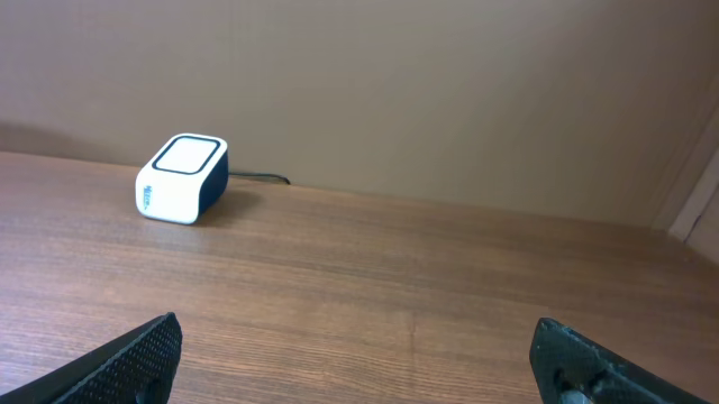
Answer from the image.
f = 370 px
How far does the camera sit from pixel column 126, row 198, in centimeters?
53.3 centimeters
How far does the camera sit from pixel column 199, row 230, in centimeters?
47.6 centimeters
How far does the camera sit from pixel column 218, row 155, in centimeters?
51.5 centimeters
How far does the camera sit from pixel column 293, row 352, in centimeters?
31.5 centimeters
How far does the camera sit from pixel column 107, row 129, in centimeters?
62.2 centimeters
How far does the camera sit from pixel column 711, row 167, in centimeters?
59.2 centimeters
